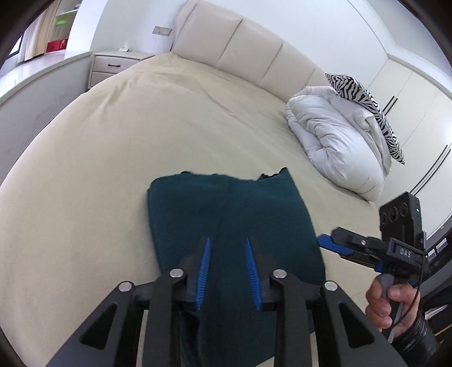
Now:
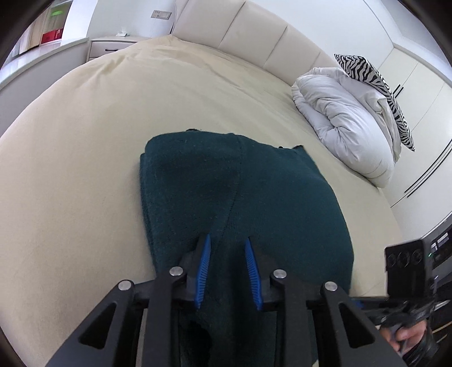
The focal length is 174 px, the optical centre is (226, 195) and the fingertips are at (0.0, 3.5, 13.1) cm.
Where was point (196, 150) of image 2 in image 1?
[188, 187]
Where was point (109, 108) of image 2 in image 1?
[117, 144]
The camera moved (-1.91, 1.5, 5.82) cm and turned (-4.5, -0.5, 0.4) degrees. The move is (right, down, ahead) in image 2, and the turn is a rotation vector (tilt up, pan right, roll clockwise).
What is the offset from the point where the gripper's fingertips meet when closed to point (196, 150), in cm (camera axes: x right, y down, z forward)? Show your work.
Match in image 1: (188, 187)
Lens distortion: small
Without the rotation = (188, 187) rotated by (4.5, 0.5, -0.4) degrees = (189, 174)
Disparity in y = 174 − 150 = 24 px
Pixels from centre = 174 − 195 = -21 px
Depth = (focal length × move down − pixels from centre × move ahead) / disparity = (174 × 1.5 − (-21) × 5.82) / 24 = (261 − (-122.22)) / 24 = 383.22 / 24 = 16.0 cm
Right of the camera ≈ -2.8 cm
Down from the camera ≈ -4.4 cm
From the fingertips = (right, down, depth) − fingertips = (-2.8, -4.4, 16.0) − (0.0, 3.5, 13.1) = (-2.8, -7.9, 2.9) cm
Between the fingers? no
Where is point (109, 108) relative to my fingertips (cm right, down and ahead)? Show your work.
Match in image 1: (117, 144)
Lens distortion: too large to triangulate
Depth by eye ≈ 17.4 cm
Right of the camera ≈ -16.0 cm
Down from the camera ≈ -11.9 cm
From the fingertips = (right, down, depth) − fingertips = (-16.0, -11.9, 17.4) − (0.0, 3.5, 13.1) = (-16.0, -15.4, 4.3) cm
Between the fingers? no
